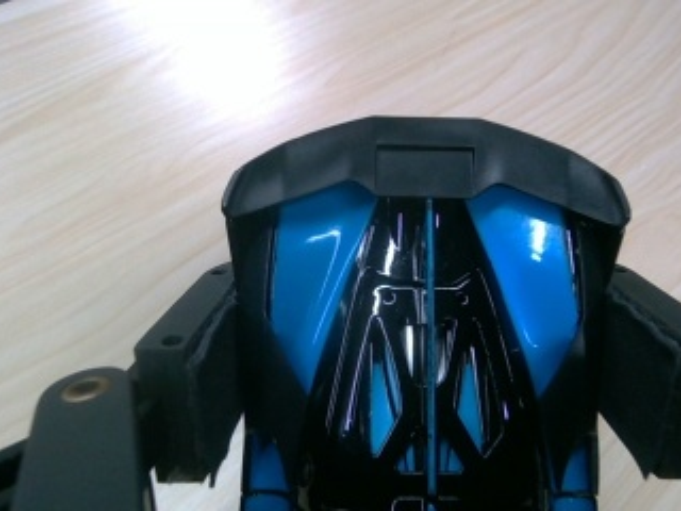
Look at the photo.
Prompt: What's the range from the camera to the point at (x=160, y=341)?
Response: roughly 0.066 m

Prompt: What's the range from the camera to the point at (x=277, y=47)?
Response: roughly 0.269 m

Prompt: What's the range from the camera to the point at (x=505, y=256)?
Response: roughly 0.073 m

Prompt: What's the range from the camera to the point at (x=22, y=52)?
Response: roughly 0.271 m

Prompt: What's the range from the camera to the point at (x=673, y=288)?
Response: roughly 0.187 m

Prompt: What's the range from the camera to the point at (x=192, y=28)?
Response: roughly 0.279 m

